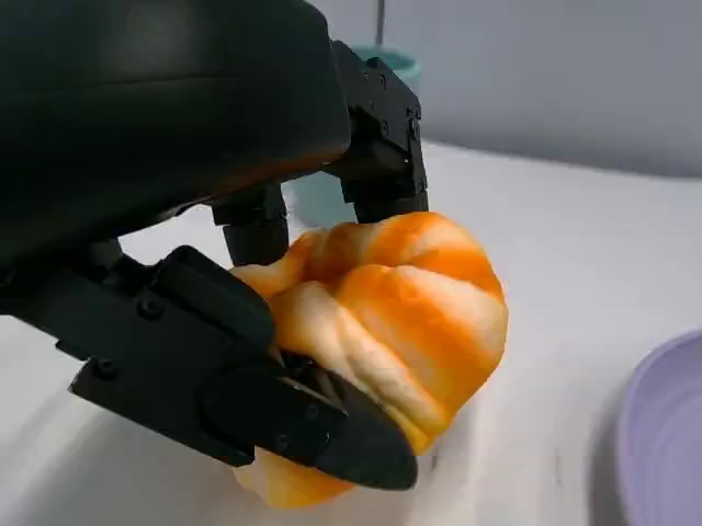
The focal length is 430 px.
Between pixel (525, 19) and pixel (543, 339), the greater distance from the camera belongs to pixel (525, 19).
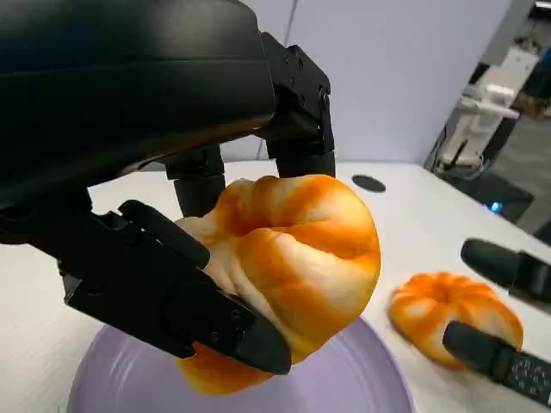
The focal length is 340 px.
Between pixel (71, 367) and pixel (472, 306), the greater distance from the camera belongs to pixel (472, 306).
